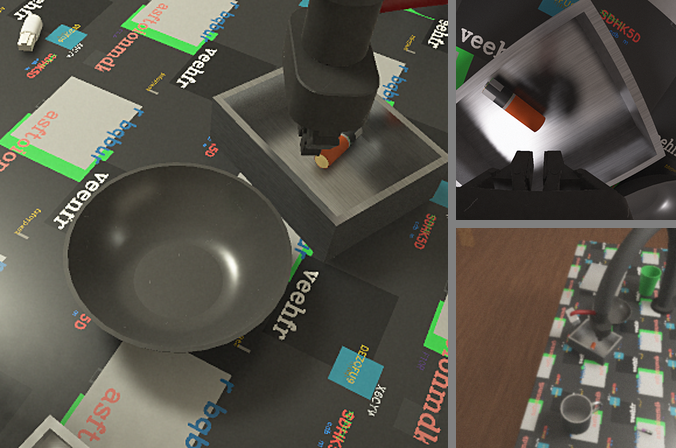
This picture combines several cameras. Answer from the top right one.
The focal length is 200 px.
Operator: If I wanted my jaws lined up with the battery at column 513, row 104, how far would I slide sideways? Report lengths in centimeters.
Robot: Left 1.8 cm
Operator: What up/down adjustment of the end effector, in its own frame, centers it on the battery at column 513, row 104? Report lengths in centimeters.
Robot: Up 3.5 cm
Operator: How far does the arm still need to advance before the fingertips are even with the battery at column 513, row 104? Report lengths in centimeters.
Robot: 1.6 cm
